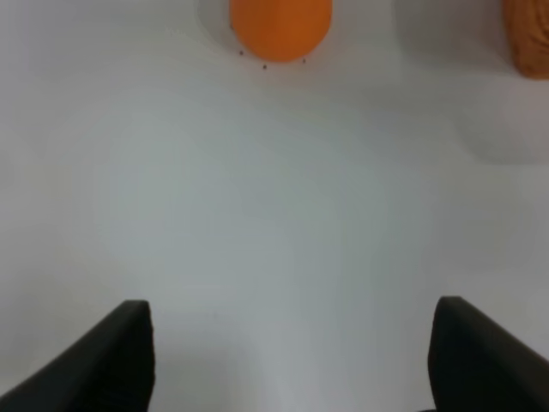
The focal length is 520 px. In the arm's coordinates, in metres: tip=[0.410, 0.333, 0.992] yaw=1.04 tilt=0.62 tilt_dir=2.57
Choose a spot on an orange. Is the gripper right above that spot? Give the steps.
Orange: pixel (280, 28)
Spot straight below the gripper: (272, 327)
Error right in the picture ≈ 0.006 m
Error up in the picture ≈ 0.219 m
Picture right, in the arm's axes = (cos(yaw), sin(yaw)) = (cos(1.04), sin(1.04)) = (0.506, 0.862)
Picture up, in the arm's axes = (-sin(yaw), cos(yaw)) = (-0.862, 0.506)
Move = error right × picture right + error up × picture up = 0.006 × (0.506, 0.862) + 0.219 × (-0.862, 0.506) = (-0.186, 0.116) m
New position = tip + move = (0.410, 0.333) + (-0.186, 0.116) = (0.224, 0.449) m
Distance to move = √((-0.186)² + 0.116²) = 0.219 m
Lined up (within 0.02 m)? 0.219 ≥ 0.02, so no
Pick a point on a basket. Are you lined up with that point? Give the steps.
Basket: pixel (527, 39)
Spot straight below the gripper: (272, 327)
Error right in the picture ≈ 0.184 m
Error up in the picture ≈ 0.204 m
Picture right, in the arm's axes = (cos(yaw), sin(yaw)) = (cos(1.04), sin(1.04)) = (0.506, 0.862)
Picture up, in the arm's axes = (-sin(yaw), cos(yaw)) = (-0.862, 0.506)
Move = error right × picture right + error up × picture up = 0.184 × (0.506, 0.862) + 0.204 × (-0.862, 0.506) = (-0.083, 0.262) m
New position = tip + move = (0.410, 0.333) + (-0.083, 0.262) = (0.327, 0.595) m
Distance to move = √((-0.083)² + 0.262²) = 0.275 m
Lined up (within 0.02 m)? 0.275 ≥ 0.02, so no
